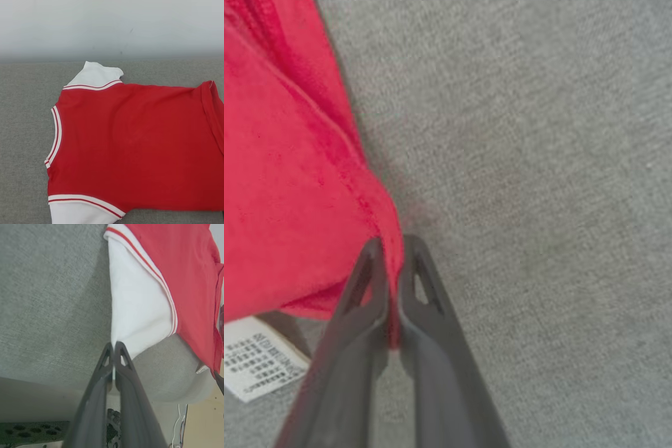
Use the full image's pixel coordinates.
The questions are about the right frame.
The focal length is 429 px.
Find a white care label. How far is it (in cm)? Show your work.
Location: (248, 356)
Edge pixels: (236, 320), (268, 394)
Size in the image = sqrt((268 - 236)^2 + (394 - 320)^2) = 81 px
Real size: about 2.4 cm
Distance from the camera = focal length * real size / size in the image = 429 * 2.4 / 81 = 12.7 cm
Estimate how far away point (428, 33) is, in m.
0.12
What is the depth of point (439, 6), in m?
0.12
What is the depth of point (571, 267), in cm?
11.3
